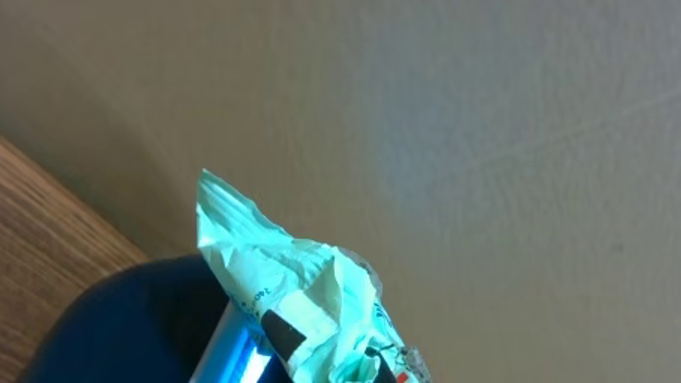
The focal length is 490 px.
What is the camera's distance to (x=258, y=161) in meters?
0.20

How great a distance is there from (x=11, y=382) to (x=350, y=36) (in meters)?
0.17

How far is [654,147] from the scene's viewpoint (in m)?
0.19

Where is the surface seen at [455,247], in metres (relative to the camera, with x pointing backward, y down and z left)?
(-0.236, 0.027, -0.055)

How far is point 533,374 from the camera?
31.8 centimetres

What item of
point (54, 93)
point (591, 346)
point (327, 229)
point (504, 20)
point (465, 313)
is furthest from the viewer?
point (591, 346)

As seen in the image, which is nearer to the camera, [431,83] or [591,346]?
[431,83]

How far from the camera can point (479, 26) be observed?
16.2 cm

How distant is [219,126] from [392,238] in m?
0.10

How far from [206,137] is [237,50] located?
0.137 feet

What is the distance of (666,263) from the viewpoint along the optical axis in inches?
9.45

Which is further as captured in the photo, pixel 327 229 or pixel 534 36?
pixel 327 229

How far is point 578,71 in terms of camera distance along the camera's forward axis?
17.2 centimetres

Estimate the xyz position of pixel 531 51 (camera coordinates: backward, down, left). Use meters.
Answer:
(-0.167, -0.048, -0.065)

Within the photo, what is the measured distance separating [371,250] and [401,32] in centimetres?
11.1

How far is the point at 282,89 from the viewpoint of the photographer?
18.0cm

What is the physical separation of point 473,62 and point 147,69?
0.12m

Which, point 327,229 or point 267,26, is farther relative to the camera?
point 327,229

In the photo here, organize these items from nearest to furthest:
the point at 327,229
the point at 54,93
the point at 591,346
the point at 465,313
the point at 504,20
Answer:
the point at 504,20
the point at 54,93
the point at 327,229
the point at 465,313
the point at 591,346

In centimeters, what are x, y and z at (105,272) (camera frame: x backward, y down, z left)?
(-21.3, 3.6, 10.5)

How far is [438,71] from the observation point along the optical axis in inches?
6.81

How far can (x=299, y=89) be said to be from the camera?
0.18m

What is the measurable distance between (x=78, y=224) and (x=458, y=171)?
0.17m
